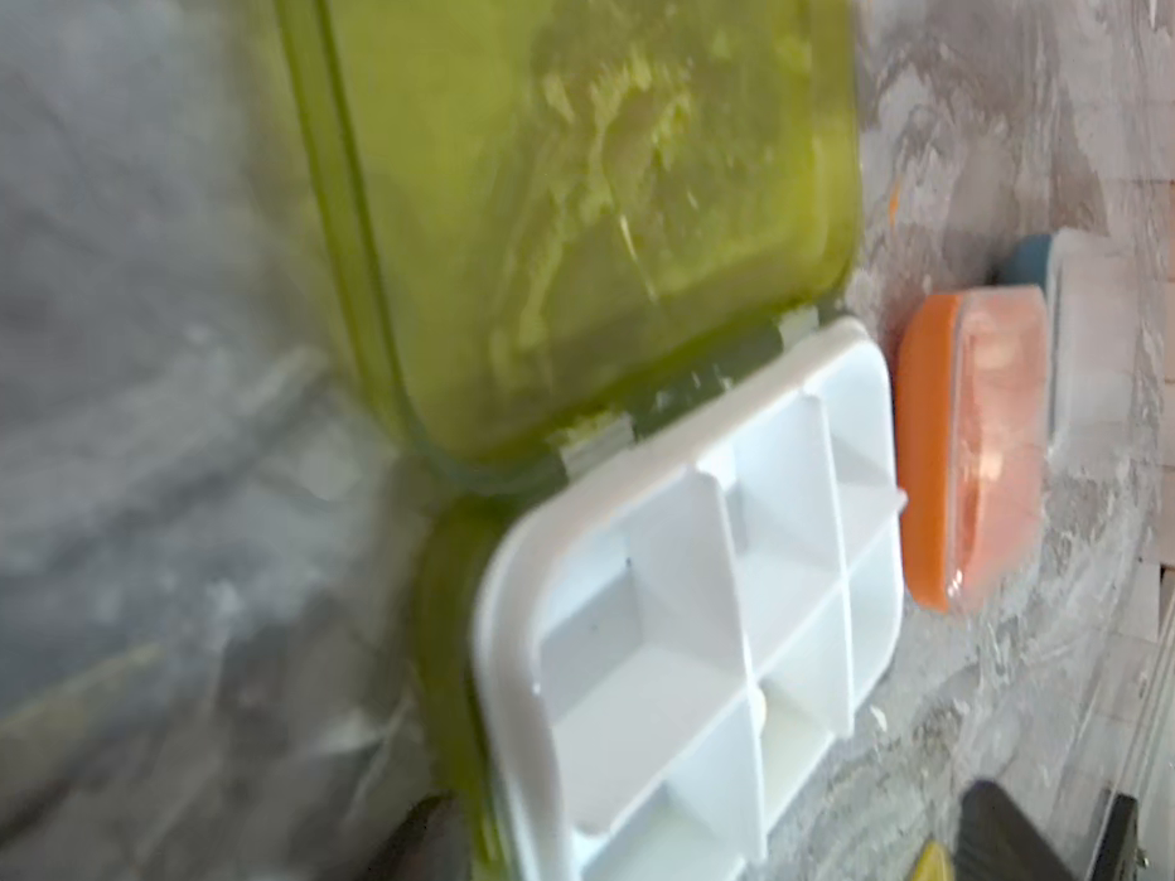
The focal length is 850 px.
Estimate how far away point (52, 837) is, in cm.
6.8
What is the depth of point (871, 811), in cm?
20.2
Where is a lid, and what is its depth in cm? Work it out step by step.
Position in the image: (971, 380)
Edge pixels: (972, 290), (972, 604)
Size in the image = 604 − 290 = 314 px
Real size ≈ 6.8 cm
Depth = focal length × real size ÷ size in the image = 850 × 6.8 ÷ 314 = 18.4 cm
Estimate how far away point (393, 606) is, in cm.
9.2
